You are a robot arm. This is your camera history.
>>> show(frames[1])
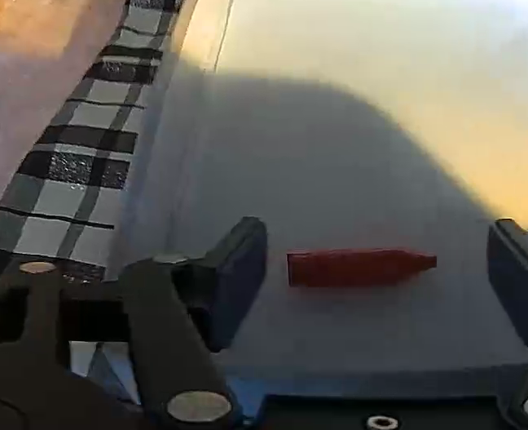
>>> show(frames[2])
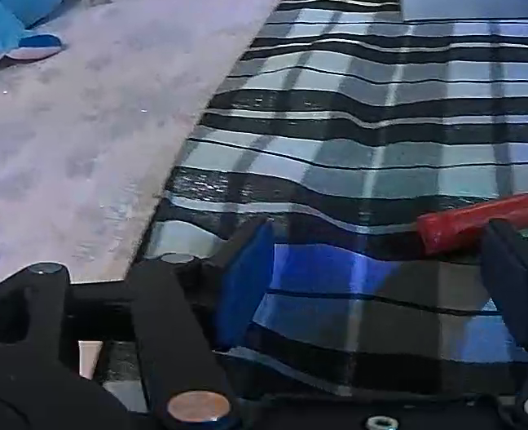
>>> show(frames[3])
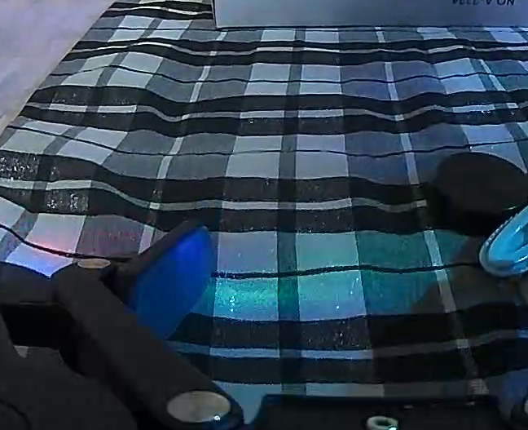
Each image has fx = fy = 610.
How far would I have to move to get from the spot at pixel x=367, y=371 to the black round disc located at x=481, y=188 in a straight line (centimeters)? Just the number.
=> 7.6
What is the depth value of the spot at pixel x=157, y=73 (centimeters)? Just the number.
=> 27.8
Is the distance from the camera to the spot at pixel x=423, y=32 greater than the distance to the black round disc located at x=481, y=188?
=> yes
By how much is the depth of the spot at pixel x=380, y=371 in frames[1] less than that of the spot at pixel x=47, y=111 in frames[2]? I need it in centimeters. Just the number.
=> 11.6
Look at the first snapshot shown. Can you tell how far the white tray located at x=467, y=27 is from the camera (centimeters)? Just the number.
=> 26.7
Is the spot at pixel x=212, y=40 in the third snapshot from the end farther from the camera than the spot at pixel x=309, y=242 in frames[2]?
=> yes
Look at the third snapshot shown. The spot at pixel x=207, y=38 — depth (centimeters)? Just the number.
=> 31.2
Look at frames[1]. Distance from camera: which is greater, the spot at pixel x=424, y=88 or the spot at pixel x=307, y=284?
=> spot at pixel x=424, y=88
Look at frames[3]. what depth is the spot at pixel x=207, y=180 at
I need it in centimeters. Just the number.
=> 21.3
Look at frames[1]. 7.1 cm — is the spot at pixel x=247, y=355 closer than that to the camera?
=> no
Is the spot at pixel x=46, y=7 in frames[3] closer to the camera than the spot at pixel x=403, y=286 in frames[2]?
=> no
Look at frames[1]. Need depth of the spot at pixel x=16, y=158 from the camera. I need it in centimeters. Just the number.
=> 23.6
